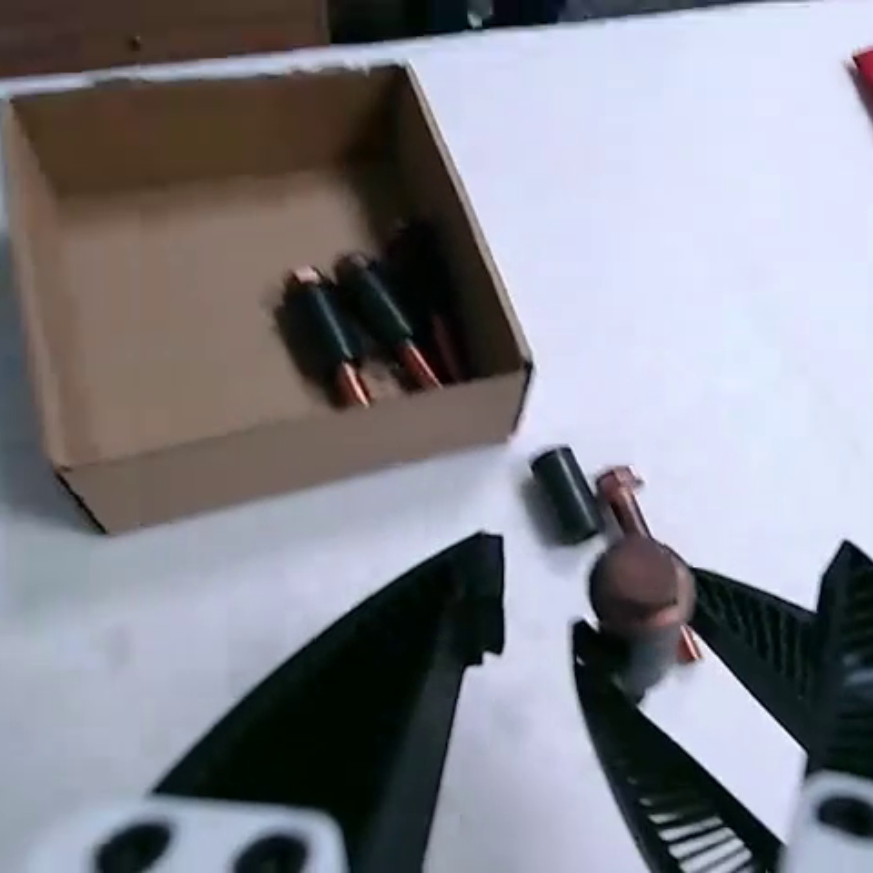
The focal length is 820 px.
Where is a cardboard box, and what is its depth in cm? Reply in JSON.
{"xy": [166, 200], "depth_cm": 34.3}
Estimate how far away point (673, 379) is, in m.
0.35
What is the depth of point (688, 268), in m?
0.38
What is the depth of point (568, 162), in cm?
40.2
